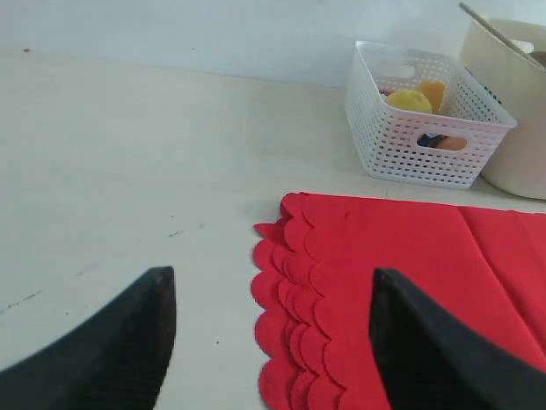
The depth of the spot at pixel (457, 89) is 0.571 metres.
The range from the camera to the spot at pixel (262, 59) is 0.638 metres.
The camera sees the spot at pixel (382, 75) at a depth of 0.618 metres.
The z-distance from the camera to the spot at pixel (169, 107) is 0.545 metres.
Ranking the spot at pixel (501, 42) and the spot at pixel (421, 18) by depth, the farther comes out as the spot at pixel (421, 18).
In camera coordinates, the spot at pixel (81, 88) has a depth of 0.546 metres.
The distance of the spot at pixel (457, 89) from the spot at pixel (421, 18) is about 0.127 metres.
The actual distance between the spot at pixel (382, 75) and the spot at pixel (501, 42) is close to 0.157 metres.
